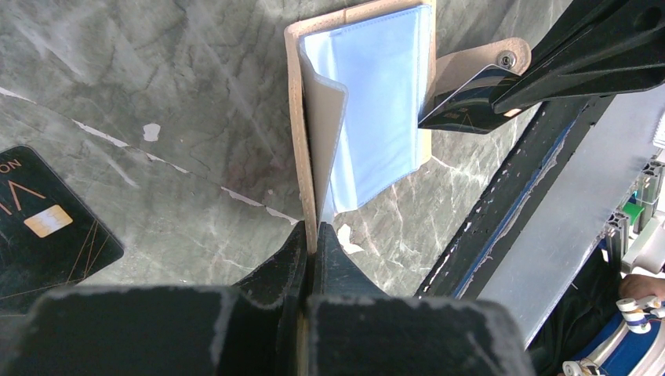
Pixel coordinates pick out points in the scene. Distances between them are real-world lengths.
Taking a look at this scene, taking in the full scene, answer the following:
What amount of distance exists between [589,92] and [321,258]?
19.0 cm

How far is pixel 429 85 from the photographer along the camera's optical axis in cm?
19.1

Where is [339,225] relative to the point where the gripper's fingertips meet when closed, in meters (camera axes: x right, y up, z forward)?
(0.011, -0.004, 0.061)

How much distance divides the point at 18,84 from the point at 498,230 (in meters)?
0.370

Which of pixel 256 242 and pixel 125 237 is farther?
pixel 256 242

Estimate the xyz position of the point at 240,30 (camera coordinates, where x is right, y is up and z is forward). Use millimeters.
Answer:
(-35, 62, 131)

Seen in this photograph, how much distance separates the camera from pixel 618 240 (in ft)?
2.319

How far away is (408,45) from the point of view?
16.9cm

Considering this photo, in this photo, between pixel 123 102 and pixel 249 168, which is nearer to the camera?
pixel 123 102

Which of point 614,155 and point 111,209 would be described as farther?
point 614,155

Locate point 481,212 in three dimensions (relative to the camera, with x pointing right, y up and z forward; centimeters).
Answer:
(13.9, -2.1, 31.4)

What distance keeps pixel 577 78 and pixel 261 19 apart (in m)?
0.169

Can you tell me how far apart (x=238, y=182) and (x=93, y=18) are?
7.9cm

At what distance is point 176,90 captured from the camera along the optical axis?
0.414ft

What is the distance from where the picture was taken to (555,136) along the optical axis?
1.107 feet

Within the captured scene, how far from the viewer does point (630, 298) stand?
31.55 inches

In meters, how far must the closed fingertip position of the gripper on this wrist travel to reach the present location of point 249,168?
0.043

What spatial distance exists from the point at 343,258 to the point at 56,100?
104mm

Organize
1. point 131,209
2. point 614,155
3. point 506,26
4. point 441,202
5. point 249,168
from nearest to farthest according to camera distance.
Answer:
point 131,209 → point 249,168 → point 506,26 → point 441,202 → point 614,155

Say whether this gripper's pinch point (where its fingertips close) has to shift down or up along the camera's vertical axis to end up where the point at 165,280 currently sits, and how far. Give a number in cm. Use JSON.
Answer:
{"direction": "down", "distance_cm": 2.5}

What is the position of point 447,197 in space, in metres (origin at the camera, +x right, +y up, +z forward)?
(0.093, -0.006, 0.271)

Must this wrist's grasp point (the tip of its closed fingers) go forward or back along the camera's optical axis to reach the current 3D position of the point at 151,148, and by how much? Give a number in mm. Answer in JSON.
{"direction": "back", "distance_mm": 20}

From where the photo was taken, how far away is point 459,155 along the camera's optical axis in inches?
10.07

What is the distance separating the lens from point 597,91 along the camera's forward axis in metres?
0.187

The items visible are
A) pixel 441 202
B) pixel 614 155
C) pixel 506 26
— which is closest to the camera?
pixel 506 26

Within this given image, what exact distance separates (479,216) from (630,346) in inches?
31.10

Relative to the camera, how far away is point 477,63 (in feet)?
0.625
